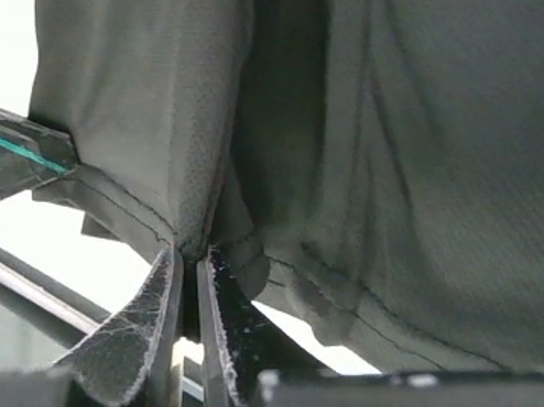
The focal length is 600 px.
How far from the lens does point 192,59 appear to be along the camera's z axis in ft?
0.442

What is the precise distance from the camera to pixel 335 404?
0.039 m

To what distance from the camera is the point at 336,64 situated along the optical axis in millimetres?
138

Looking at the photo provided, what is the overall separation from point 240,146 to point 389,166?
39 mm

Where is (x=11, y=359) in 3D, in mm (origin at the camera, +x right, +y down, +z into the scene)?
(-134, 80, 294)

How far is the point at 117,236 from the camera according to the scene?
0.653 ft

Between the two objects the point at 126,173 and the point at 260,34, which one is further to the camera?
the point at 126,173

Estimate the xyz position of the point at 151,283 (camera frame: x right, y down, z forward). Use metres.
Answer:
(-0.025, 0.016, 0.119)

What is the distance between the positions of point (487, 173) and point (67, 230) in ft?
0.534

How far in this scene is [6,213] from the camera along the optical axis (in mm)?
253

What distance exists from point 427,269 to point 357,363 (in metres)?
0.068

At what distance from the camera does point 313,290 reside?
163 millimetres

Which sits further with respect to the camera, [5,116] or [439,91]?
[5,116]

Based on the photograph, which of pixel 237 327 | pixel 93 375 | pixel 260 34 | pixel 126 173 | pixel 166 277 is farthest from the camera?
pixel 126 173

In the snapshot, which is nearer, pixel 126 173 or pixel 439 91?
pixel 439 91

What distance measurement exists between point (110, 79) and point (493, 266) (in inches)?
4.65

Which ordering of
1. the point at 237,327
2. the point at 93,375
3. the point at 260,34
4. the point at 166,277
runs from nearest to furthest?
the point at 93,375, the point at 237,327, the point at 166,277, the point at 260,34

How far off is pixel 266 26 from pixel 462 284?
75mm

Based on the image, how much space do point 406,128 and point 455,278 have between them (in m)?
0.036

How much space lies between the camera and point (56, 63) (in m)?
0.188

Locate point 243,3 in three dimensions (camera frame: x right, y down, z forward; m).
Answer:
(-0.006, -0.045, 0.133)

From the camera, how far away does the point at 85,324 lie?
93 millimetres

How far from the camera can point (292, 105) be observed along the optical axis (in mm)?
148
